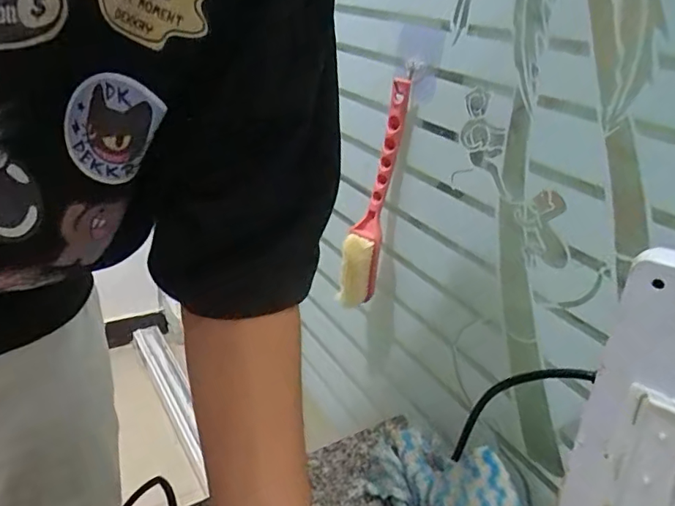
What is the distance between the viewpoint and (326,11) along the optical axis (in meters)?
0.27

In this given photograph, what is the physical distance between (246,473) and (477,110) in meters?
0.29

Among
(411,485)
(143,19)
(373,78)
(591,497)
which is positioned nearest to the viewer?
(143,19)

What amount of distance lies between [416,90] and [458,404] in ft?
0.90

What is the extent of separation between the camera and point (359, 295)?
496 millimetres

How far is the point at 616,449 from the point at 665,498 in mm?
30

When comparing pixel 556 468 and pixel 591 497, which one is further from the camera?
pixel 556 468

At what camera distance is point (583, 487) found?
0.29 meters

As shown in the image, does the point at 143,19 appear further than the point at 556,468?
No

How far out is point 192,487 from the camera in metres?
1.27

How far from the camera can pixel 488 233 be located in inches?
15.45

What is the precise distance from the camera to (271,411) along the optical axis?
10.32 inches

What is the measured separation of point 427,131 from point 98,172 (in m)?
0.26

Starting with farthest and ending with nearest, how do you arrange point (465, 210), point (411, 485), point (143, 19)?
point (465, 210) > point (411, 485) > point (143, 19)

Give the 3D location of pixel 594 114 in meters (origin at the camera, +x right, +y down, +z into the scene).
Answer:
(0.154, -0.083, 0.308)

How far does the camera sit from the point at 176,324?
1.69 m

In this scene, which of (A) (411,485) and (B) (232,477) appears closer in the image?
(B) (232,477)

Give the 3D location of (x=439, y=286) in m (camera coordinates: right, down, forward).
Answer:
(0.089, 0.029, 0.447)

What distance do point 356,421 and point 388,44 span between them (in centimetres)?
40.7

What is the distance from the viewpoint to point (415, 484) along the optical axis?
14.37 inches

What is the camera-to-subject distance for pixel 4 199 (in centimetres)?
26.1

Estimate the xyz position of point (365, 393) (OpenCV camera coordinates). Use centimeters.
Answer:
(3.2, 15.9, 57.9)

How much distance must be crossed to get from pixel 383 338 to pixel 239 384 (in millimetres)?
289
